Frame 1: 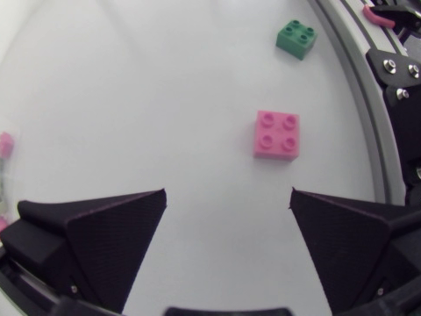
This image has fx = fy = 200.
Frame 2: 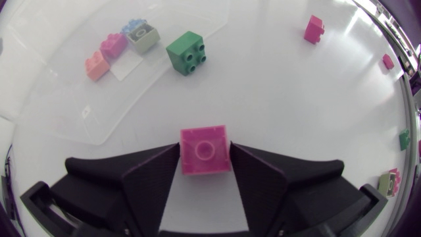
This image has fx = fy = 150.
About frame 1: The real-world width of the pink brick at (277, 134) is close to 3.2 cm.
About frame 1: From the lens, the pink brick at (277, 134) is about 13.5 cm away.
